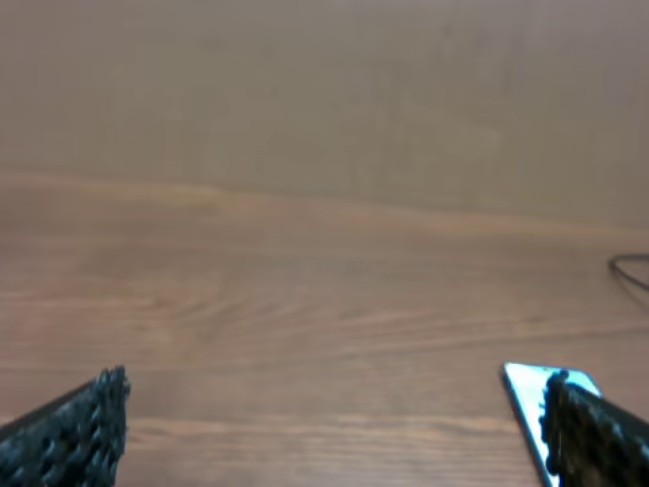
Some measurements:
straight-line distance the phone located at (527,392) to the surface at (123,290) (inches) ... 13.8
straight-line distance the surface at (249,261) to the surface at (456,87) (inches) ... 14.1
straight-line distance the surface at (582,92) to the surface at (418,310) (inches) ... 16.4
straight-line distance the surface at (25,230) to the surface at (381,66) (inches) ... 17.6
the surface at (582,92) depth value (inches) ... 23.3
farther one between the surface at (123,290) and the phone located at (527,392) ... surface at (123,290)
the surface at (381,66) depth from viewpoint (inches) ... 22.0
